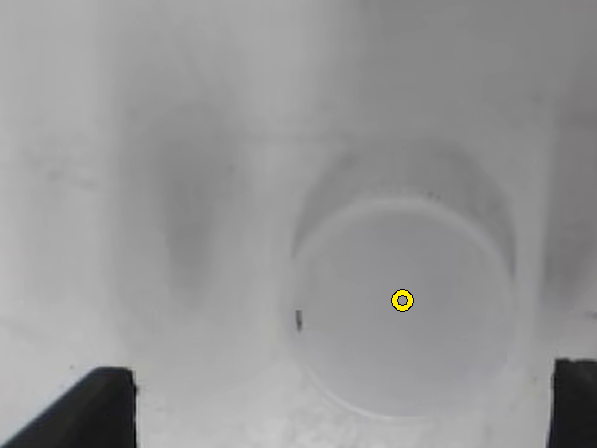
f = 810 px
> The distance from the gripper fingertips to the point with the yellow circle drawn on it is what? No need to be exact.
Close to 30 mm.
